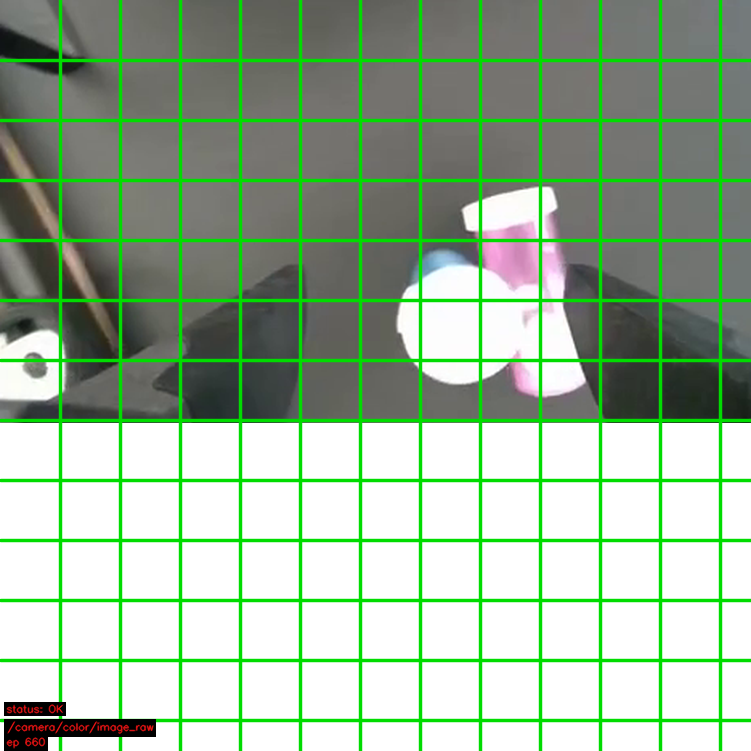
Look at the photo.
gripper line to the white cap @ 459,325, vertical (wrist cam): down: 1.2 cm
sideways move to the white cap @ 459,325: right: 0.7 cm
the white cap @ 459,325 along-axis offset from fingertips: 0.5 cm
